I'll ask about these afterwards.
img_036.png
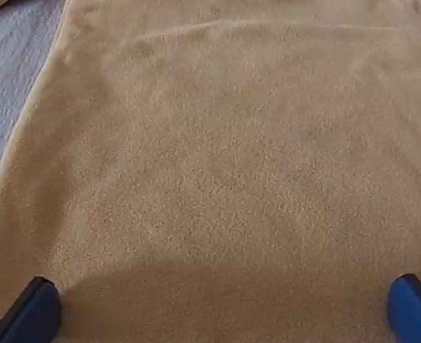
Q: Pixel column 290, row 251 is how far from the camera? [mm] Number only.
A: 121
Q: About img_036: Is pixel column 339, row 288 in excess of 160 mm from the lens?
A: no
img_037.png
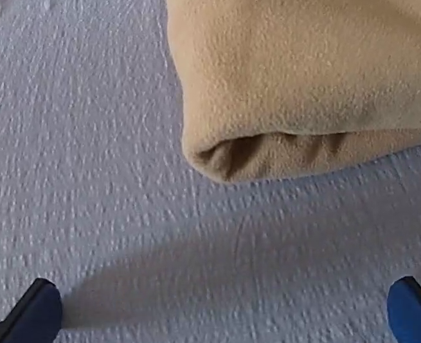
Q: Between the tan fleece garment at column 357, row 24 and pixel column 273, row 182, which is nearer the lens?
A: tan fleece garment at column 357, row 24
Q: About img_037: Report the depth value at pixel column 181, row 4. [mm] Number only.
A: 119
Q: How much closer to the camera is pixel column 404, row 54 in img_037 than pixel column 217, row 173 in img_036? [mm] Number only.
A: 35
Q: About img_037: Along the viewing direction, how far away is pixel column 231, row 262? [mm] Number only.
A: 124
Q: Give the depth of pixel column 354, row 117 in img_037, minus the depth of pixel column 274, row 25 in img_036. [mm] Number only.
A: -87
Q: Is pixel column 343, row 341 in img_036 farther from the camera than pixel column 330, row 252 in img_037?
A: no
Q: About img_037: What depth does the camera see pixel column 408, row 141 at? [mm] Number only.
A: 135
